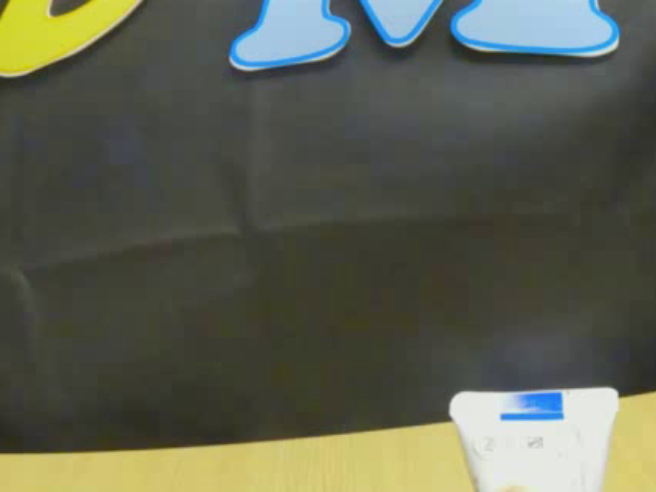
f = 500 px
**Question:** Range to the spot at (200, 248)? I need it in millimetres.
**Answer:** 587 millimeters

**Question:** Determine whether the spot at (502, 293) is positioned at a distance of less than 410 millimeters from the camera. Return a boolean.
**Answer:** false

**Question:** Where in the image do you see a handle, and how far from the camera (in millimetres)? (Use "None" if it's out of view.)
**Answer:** None

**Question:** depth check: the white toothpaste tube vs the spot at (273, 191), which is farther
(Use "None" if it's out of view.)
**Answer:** the spot at (273, 191)

